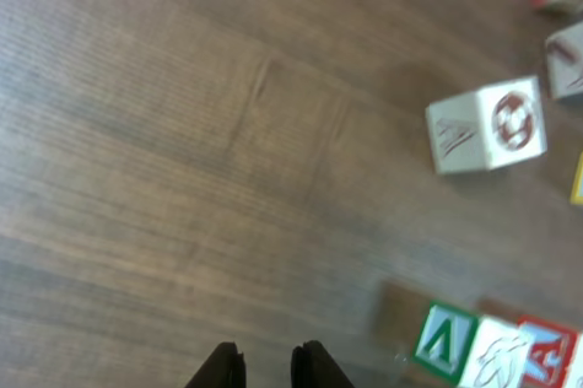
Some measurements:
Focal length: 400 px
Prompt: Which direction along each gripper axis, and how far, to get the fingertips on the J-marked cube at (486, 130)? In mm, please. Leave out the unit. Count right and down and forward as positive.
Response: [+81, -37, +79]

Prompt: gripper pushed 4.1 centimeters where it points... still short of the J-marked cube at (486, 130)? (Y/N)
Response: Y

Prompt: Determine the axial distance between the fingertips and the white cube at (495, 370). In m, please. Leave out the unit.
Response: 0.044

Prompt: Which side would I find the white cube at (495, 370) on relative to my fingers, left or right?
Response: right

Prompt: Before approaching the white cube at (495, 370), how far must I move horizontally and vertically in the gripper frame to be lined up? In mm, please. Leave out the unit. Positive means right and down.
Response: [+89, +49]

